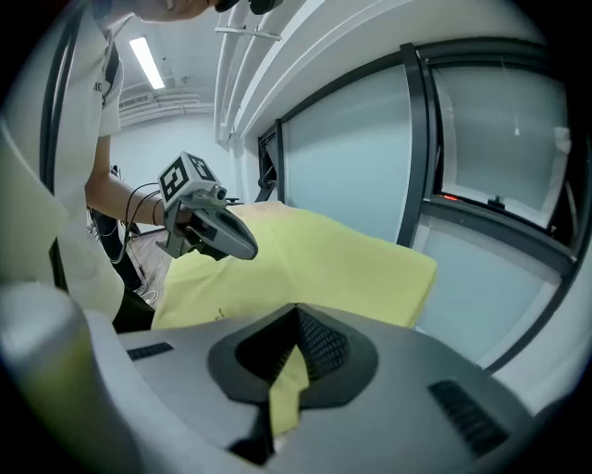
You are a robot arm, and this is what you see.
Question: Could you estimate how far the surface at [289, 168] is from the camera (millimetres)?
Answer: 1529 millimetres

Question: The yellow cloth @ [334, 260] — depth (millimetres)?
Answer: 385 millimetres

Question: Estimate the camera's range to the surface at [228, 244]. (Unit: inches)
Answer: 7.3 inches

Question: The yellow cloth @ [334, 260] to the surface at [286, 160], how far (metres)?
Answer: 1.494 metres

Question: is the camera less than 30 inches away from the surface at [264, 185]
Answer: no

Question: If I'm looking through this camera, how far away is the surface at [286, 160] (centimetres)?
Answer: 151.3 centimetres

